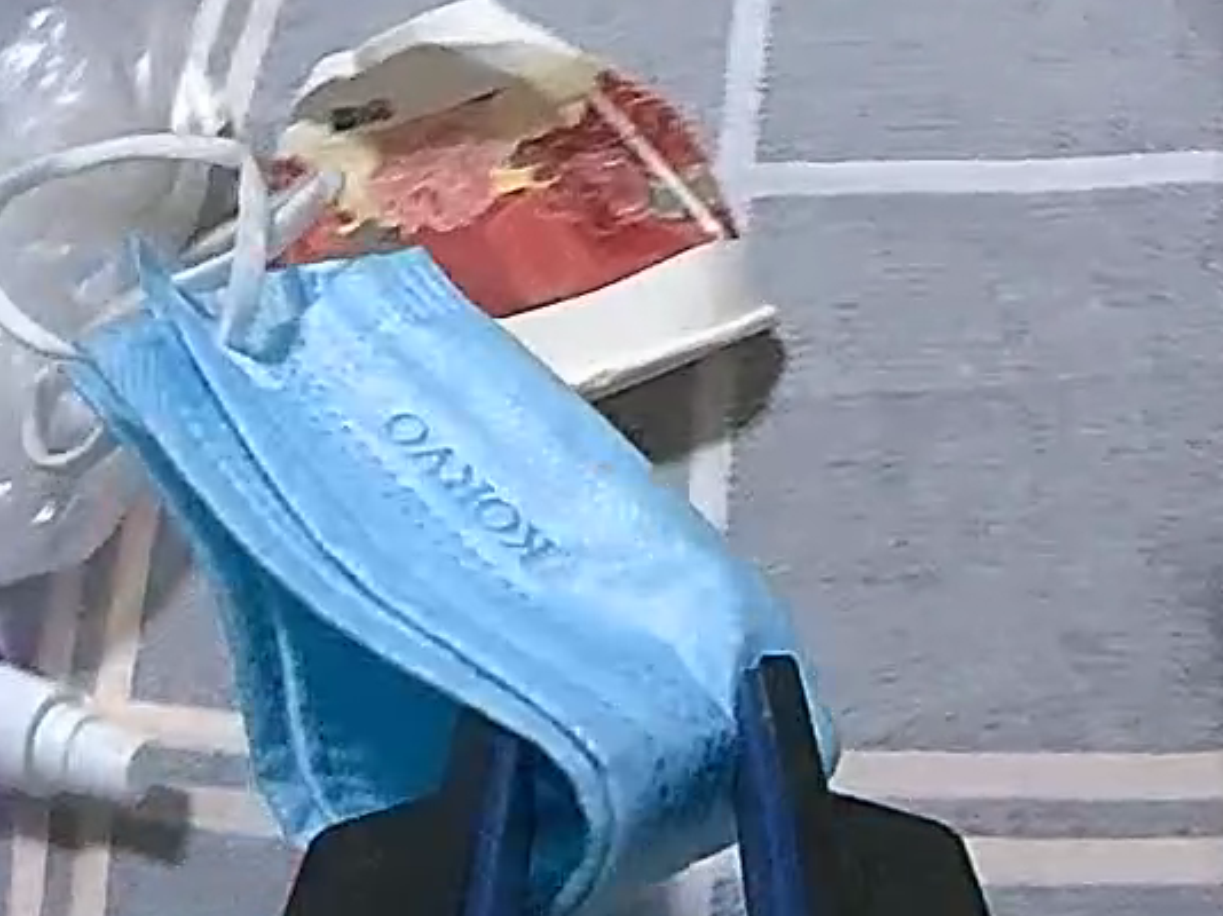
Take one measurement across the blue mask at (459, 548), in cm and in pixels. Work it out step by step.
Physical span: about 4.3 cm
Endpoints: (231, 653), (648, 463)
Span in pixels = sqrt((648 - 231)^2 + (653 - 463)^2) = 458 px
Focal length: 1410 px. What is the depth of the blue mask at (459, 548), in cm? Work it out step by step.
Depth = focal length * physical span / span in pixels = 1410 * 4.3 / 458 = 13.2 cm
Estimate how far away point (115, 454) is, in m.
0.26
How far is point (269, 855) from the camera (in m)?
0.24
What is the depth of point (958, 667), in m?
0.24
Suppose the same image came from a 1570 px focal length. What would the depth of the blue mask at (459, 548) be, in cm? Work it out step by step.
Depth = focal length * physical span / span in pixels = 1570 * 4.3 / 458 = 14.7 cm
